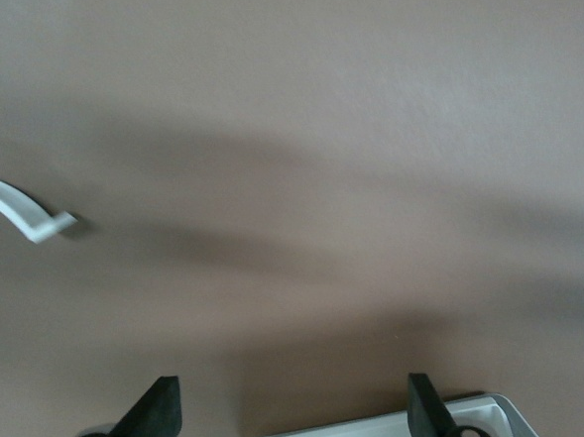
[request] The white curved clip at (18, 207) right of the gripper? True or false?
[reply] False.
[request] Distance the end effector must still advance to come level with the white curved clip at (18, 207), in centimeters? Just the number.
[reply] 14.0
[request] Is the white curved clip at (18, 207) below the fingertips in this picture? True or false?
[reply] False.
